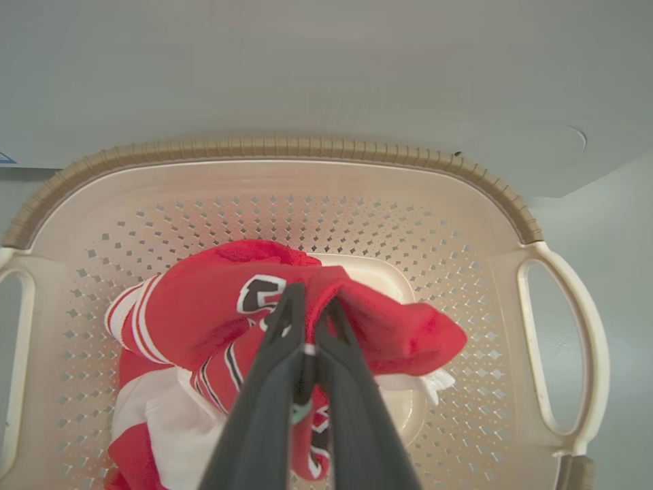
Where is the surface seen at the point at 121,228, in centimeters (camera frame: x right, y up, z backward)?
(-12.7, 1.0, -20.2)

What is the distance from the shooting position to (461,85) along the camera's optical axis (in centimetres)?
18.6

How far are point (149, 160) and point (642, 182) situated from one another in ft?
1.77

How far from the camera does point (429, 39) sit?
0.15 m

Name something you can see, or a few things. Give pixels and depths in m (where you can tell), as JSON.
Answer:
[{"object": "basket", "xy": [288, 150], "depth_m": 0.186}, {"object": "clothes", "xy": [200, 307]}]

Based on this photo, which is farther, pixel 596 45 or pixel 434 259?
pixel 434 259

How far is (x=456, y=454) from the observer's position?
21.0 cm

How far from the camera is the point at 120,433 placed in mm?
188

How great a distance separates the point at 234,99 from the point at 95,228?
111 millimetres

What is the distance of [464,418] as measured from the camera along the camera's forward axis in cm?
21.1

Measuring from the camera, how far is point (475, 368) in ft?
0.68

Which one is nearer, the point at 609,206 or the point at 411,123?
the point at 411,123

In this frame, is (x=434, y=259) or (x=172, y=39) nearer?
(x=172, y=39)

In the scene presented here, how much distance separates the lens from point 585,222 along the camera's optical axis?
1.227ft

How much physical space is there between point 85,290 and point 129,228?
1.79 inches

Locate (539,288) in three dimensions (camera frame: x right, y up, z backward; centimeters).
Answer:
(20.8, -4.3, -33.2)

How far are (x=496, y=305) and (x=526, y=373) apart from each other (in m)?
0.04

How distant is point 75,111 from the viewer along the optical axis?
0.631 ft
